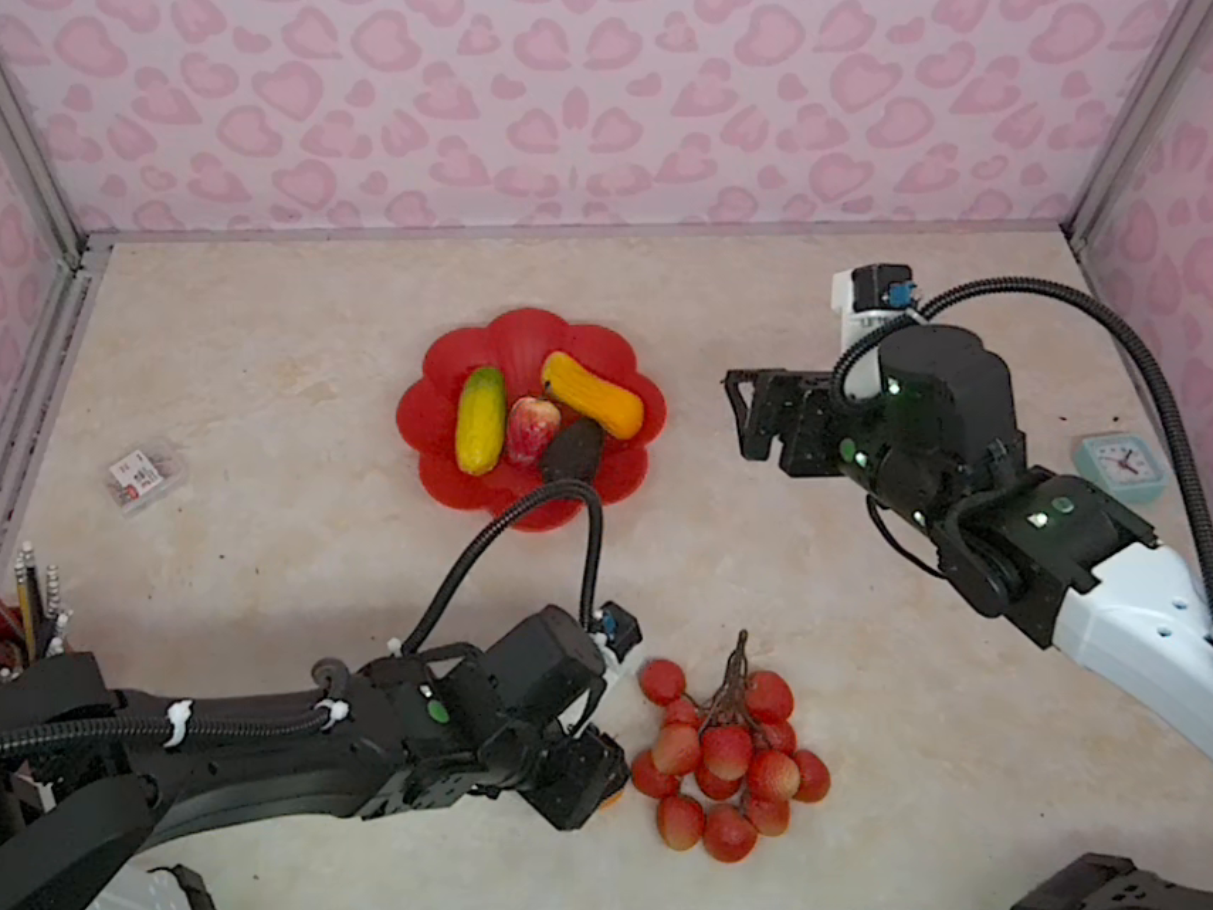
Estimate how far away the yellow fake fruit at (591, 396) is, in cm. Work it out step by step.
Real size ≈ 11.5 cm
Endpoints: (541, 366), (641, 425)
Size in the image = √((641 − 541)² + (425 − 366)²) = 116 px
Focal length ≈ 1060 px
Depth = focal length × real size / size in the image = 1060 × 11.5 / 116 = 105.1 cm
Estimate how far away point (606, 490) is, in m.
0.961
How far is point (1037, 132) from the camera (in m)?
1.173
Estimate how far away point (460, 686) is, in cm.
66.9
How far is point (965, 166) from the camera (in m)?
1.213
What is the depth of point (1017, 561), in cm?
55.4
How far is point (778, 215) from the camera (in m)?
1.259
